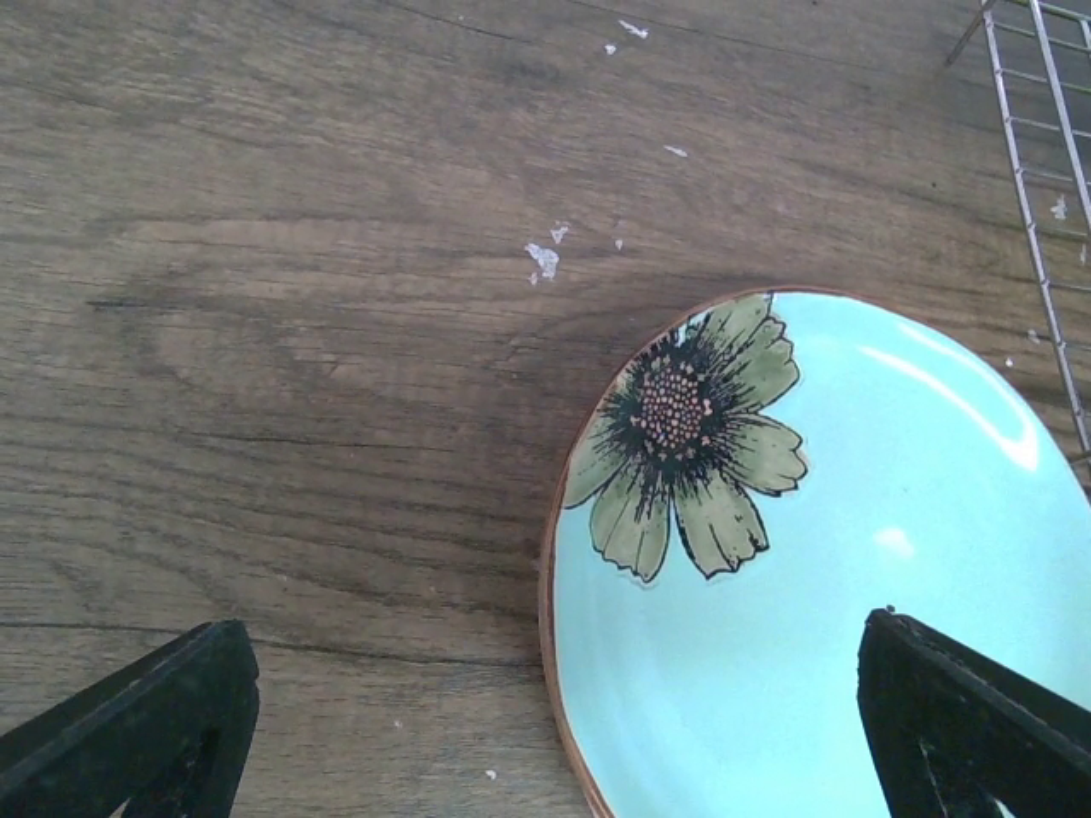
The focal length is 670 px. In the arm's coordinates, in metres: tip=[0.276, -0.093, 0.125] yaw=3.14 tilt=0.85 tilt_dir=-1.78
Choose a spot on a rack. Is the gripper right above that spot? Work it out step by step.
Rack: pixel (1054, 86)
Going straight down, the gripper lands at: (471, 674)
Offset right in the image ≈ 0.253 m
Offset up in the image ≈ 0.247 m
Image right, in the arm's axes = (cos(yaw), sin(yaw)) = (cos(3.14), sin(3.14)) = (-1.000, 0.002)
Image up, in the arm's axes = (-sin(yaw), cos(yaw)) = (-0.002, -1.000)
Move = offset right × image right + offset up × image up = 0.253 × (-1.000, 0.002) + 0.247 × (-0.002, -1.000) = (-0.253, -0.246) m
Goal = tip + move = (0.276, -0.093) + (-0.253, -0.246) = (0.023, -0.339) m
Distance to move = √((-0.253)² + (-0.246)²) = 0.353 m
Lined up (within 0.02 m)? 0.353 ≥ 0.02, so no
